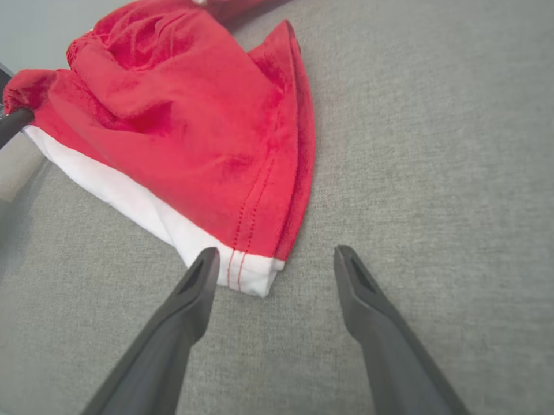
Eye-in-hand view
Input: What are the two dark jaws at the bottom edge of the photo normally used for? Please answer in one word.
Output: Gripping
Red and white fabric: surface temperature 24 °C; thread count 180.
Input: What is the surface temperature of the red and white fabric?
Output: The surface temperature of the red and white fabric is 24 °C.
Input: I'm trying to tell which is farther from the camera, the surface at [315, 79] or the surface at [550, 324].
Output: surface at [315, 79]
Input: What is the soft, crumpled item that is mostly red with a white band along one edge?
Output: It is a piece of fabric, possibly a garment.
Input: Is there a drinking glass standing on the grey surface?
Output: No, there is no drinking glass on the grey surface.
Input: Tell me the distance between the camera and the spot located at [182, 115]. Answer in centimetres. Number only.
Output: 15.4
